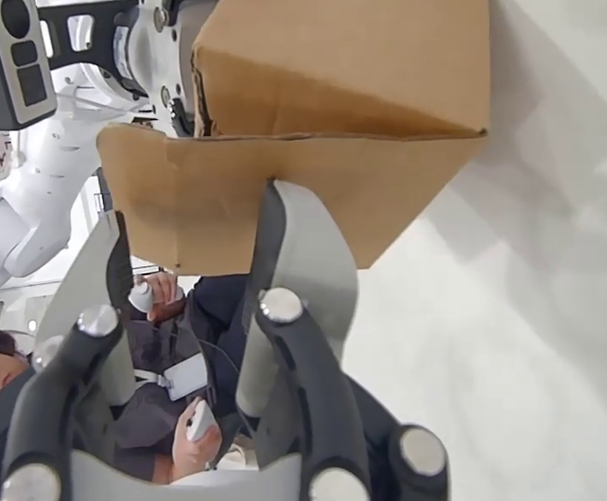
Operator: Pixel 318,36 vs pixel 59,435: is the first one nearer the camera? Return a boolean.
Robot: False
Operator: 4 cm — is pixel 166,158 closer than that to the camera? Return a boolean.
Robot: False
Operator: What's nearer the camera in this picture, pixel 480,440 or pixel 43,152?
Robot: pixel 480,440
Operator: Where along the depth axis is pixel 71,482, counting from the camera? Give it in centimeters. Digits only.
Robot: 5.5
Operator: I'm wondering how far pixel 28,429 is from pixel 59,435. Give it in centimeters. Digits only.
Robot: 0.5
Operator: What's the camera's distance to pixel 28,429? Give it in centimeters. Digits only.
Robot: 5.9
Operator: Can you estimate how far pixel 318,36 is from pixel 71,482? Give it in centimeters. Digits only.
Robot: 12.6
